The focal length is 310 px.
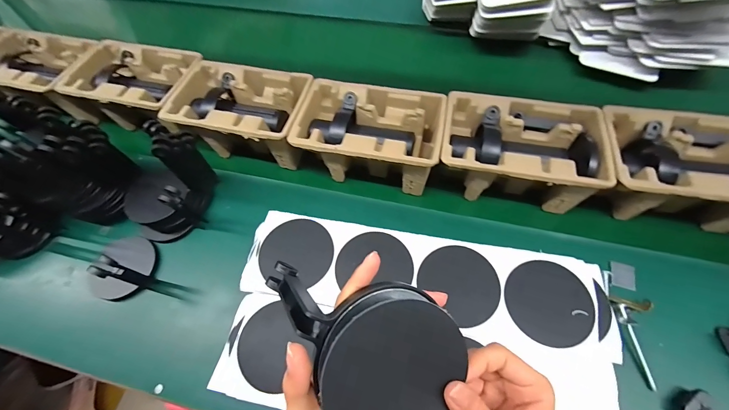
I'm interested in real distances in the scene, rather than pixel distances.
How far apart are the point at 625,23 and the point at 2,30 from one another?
1.290 meters

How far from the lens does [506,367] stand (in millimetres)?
215

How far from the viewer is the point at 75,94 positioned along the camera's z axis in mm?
541

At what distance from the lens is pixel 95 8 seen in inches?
47.68

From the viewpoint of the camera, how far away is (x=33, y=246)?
0.498 meters

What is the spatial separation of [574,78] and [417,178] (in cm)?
52.8

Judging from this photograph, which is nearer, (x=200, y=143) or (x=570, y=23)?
(x=200, y=143)

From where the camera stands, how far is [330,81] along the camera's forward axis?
20.34 inches

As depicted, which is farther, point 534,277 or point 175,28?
point 175,28

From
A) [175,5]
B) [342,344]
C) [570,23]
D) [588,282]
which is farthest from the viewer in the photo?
[175,5]

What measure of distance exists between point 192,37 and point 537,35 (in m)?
1.281

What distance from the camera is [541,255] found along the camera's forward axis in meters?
0.376

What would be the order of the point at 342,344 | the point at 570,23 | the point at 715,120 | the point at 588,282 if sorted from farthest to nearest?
the point at 570,23
the point at 715,120
the point at 588,282
the point at 342,344

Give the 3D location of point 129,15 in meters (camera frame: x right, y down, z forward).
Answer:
(-0.947, -0.764, 1.234)

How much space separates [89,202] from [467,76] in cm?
82.4

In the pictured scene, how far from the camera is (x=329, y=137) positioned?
1.573 ft

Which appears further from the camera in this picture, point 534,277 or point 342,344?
point 534,277

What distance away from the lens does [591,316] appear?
338mm

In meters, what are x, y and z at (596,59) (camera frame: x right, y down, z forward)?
(0.476, -0.299, 0.628)

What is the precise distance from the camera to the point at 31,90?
555mm

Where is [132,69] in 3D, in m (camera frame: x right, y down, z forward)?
(-0.442, -0.257, 0.584)

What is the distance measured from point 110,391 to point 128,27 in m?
1.384

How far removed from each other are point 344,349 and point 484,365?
0.102 meters
